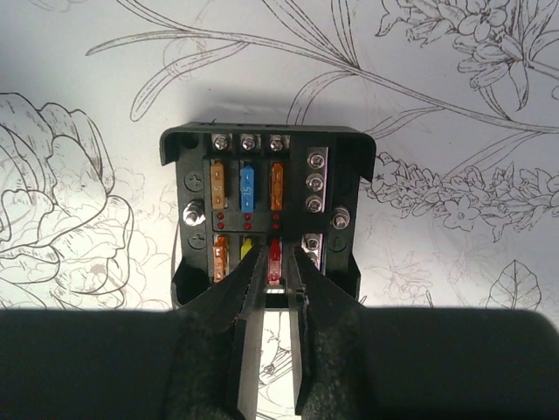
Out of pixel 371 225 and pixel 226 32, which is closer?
pixel 226 32

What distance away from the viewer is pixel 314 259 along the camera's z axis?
164 mm

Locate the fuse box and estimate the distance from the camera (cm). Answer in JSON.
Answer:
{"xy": [266, 214], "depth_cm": 15.7}

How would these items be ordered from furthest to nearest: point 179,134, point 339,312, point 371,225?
point 371,225
point 179,134
point 339,312

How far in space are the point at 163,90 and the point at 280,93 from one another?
0.182ft

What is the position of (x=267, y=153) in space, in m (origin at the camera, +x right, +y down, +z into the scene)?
(-0.006, -0.025, 0.150)

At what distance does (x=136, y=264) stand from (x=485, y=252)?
198mm

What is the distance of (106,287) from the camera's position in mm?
196

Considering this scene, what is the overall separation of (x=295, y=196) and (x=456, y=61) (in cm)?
10.0

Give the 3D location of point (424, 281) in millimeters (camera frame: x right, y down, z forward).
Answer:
(83, 40, 200)

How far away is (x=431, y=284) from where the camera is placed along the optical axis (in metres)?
0.201

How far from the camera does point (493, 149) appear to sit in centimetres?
17.5

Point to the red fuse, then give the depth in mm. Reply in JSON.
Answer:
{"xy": [274, 260], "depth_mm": 163}

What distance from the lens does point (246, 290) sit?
93 millimetres

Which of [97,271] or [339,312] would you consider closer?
[339,312]

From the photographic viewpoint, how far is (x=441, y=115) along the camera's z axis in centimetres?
16.9

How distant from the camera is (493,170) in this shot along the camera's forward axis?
17.9cm

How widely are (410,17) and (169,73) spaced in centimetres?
11.4

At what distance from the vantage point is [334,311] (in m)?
0.079
